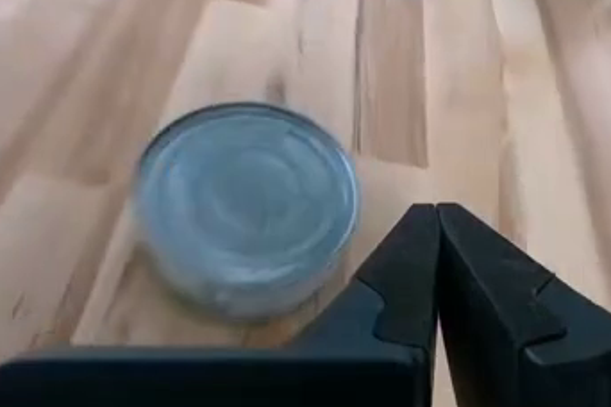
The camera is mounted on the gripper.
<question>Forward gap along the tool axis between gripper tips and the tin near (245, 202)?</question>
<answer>0.101 m</answer>
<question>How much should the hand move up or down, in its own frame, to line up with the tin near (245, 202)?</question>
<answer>0.045 m down</answer>
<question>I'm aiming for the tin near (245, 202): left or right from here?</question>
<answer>left</answer>
